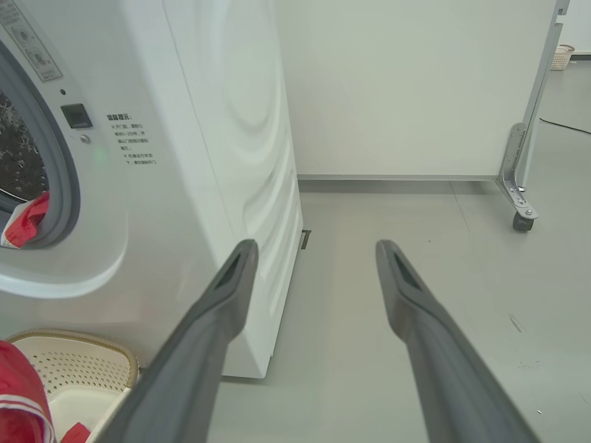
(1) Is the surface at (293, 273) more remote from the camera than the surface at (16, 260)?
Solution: Yes.
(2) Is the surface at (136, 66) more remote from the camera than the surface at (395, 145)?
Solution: No.
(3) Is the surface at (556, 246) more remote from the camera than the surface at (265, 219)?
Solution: Yes.
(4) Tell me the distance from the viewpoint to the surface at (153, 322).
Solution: 43.4 centimetres.
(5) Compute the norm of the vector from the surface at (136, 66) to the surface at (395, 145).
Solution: 76.3 centimetres.
